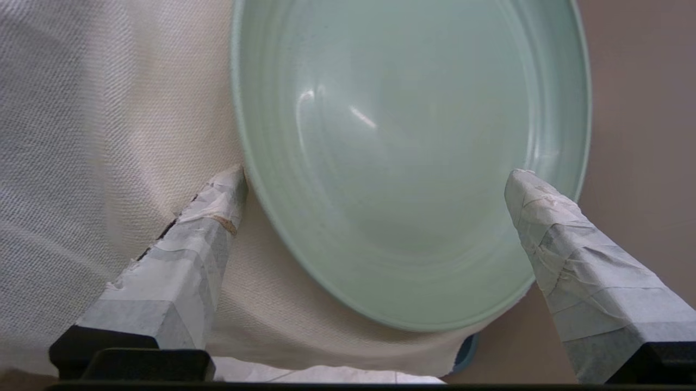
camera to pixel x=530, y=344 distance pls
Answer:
~21.4 centimeters
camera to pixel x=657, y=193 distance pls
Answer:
~18.6 centimeters
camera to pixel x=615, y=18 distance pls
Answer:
~23.7 centimeters
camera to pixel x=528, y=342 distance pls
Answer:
~21.4 centimeters
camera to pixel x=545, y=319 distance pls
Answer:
~21.2 centimeters
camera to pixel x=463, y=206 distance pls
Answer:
~17.3 centimeters
